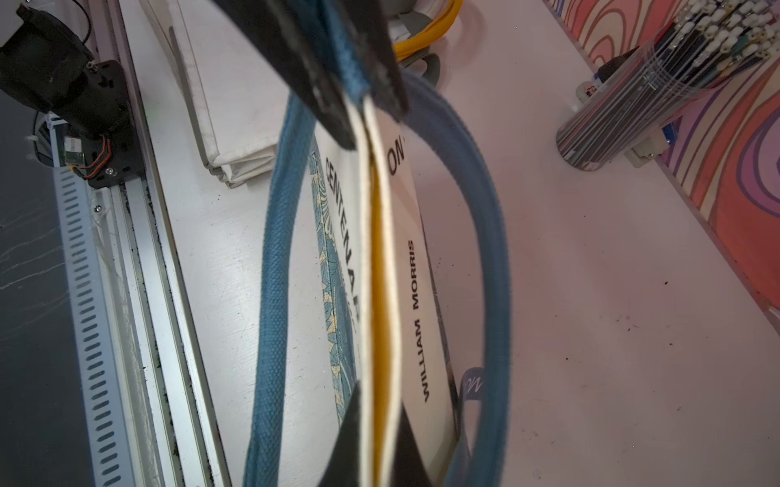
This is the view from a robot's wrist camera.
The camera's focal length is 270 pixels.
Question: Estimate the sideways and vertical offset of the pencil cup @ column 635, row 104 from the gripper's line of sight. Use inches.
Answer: Slide 11.5 in right and 3.2 in up.

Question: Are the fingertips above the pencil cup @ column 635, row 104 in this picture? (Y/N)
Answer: N.

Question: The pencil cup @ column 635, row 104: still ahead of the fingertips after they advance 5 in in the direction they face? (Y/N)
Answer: Y

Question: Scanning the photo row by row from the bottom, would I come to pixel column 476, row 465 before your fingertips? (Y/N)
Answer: Y.

